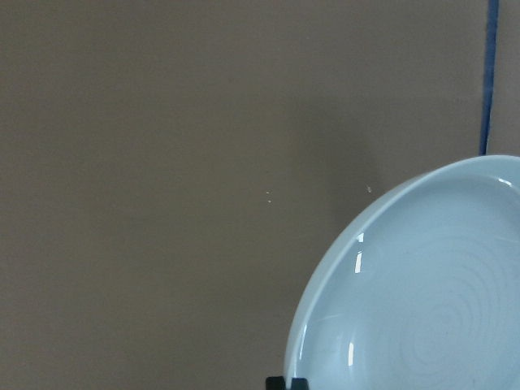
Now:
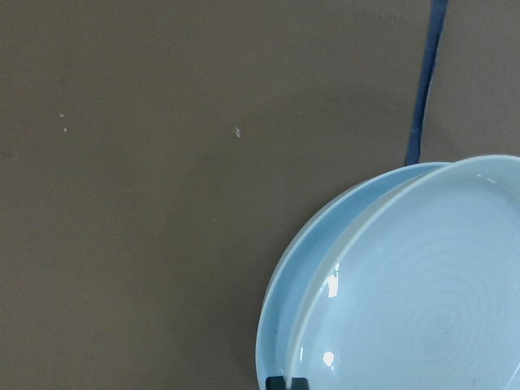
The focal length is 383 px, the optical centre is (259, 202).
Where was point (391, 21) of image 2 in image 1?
[457, 102]
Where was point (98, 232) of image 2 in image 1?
[284, 266]
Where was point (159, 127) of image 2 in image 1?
[319, 191]
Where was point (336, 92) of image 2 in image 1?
[426, 153]
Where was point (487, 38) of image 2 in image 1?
out of view
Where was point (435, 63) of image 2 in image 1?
[489, 125]
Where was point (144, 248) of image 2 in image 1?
[311, 274]
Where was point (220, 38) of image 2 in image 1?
[353, 130]
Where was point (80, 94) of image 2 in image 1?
[273, 177]
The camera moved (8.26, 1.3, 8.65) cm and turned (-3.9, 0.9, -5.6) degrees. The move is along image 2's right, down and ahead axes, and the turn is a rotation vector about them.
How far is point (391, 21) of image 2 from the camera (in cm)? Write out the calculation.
In image 1: (457, 102)
Lens distortion: small
Without the rotation = (457, 102) rotated by (3.9, -0.9, 5.6) degrees = (463, 95)
Shift in y = 95 - 21 = 74 px
Pixels from centre = 95 - 202 = -107 px
Depth = (focal length * move down - pixels from centre * move ahead) / shift = (383 * 1.3 - (-107) * 8.65) / 74 = (497.9 - (-925.55)) / 74 = 1423.45 / 74 = 19.2 cm
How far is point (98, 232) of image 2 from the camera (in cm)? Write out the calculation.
In image 1: (284, 266)
Lens distortion: small
Without the rotation = (284, 266) rotated by (3.9, -0.9, 5.6) degrees = (273, 241)
Shift in x = 273 - 98 = 175 px
Pixels from centre = 273 - 259 = 14 px
Depth = (focal length * move right - pixels from centre * move ahead) / shift = (383 * 8.26 - 14 * 8.65) / 175 = (3163.58 - 121.1) / 175 = 3042.48 / 175 = 17.4 cm
